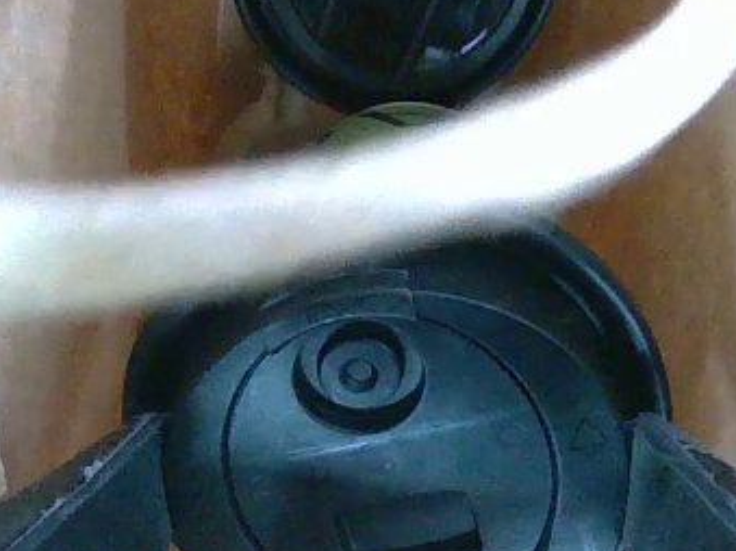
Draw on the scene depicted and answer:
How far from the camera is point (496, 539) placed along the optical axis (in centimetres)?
13.7

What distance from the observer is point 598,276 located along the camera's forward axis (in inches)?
5.25

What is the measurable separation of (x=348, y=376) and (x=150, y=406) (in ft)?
0.096

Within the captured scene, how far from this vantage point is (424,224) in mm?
137

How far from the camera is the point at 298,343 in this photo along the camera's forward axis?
0.128 m

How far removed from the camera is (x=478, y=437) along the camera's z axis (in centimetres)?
13.3

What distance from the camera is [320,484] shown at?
0.443 ft

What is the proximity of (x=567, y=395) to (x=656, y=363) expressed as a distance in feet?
0.052

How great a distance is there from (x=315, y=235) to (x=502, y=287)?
2.7 cm

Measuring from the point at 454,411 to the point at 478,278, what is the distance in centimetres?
1.9

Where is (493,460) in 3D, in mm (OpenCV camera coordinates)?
(18, 27, 134)

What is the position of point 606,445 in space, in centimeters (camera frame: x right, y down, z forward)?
(3.4, 2.4, 13.3)

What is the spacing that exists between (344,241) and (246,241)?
1.3 cm

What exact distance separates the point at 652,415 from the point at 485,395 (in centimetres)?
2.5

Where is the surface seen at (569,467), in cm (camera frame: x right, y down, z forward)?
(2.9, 2.8, 13.3)

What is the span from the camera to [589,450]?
0.435ft

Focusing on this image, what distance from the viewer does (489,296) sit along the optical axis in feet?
0.414

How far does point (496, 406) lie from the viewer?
131 millimetres
